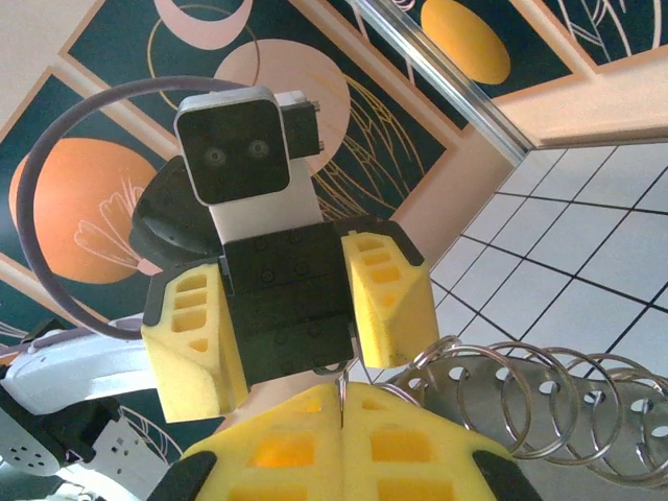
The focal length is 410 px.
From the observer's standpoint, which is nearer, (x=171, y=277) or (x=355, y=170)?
(x=171, y=277)

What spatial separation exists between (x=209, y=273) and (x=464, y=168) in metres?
0.737

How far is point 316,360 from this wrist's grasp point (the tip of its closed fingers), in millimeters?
104

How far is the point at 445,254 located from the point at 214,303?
677 mm

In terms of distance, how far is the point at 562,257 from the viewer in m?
0.515

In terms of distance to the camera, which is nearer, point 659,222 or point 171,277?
point 171,277

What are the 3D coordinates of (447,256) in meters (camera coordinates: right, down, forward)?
(0.209, 0.003, 0.759)

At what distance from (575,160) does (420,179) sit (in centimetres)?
27.0

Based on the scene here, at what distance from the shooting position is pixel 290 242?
0.188m

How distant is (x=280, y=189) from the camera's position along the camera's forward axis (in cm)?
18.2

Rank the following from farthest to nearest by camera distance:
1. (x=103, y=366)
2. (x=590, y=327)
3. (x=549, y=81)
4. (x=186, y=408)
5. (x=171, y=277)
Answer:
(x=549, y=81) → (x=590, y=327) → (x=103, y=366) → (x=171, y=277) → (x=186, y=408)

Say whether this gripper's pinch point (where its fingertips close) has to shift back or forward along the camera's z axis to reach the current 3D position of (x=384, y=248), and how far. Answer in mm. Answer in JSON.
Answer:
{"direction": "forward", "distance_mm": 69}

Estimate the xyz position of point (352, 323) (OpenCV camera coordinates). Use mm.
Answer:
(9, 33, 198)

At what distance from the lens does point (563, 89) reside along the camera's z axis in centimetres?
58.6

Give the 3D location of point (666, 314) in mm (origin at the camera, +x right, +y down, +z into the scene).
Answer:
(296, 53, 364)

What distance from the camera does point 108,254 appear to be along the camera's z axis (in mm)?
746

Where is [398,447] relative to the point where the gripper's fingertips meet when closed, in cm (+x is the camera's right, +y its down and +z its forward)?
(0.9, -0.1, -2.2)

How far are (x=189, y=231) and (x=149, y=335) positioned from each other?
0.129 m

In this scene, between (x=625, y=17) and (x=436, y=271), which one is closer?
(x=625, y=17)

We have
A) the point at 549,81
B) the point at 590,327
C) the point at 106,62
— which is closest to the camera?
the point at 590,327

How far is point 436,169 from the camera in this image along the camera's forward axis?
80.3 cm

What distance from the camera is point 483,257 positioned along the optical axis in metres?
0.660

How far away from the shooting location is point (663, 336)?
0.354 metres

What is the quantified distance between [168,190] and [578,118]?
0.620 metres

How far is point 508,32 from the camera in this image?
567 mm

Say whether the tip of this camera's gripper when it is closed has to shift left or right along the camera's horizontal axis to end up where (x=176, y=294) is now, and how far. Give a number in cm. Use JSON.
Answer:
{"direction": "left", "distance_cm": 6.0}

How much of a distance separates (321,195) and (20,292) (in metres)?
0.574
